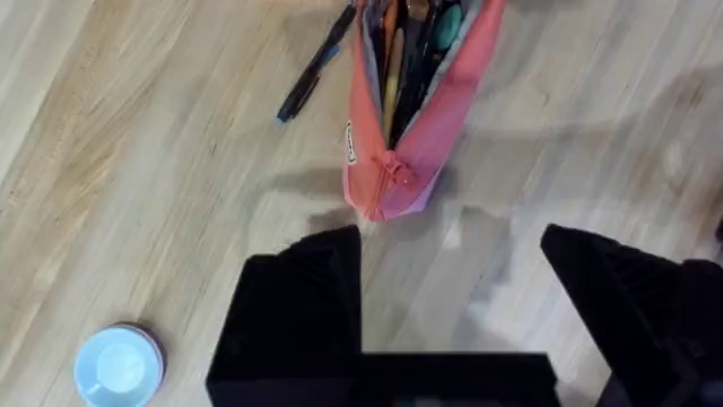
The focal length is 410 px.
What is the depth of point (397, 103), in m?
0.361
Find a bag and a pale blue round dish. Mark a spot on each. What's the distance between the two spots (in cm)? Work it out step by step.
Bag: at (390, 175), depth ≈ 30.7 cm
Pale blue round dish: at (119, 360), depth ≈ 38.6 cm
Offset in the image plane ≈ 29.9 cm
Depth offset = 38.6 - 30.7 = 7.9 cm
Straight-line distance = sqrt(offset in the image plane^2 + depth offset^2) = sqrt(29.9^2 + 7.9^2) = 30.9 cm
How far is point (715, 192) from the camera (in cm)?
39.1
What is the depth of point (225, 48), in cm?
40.1
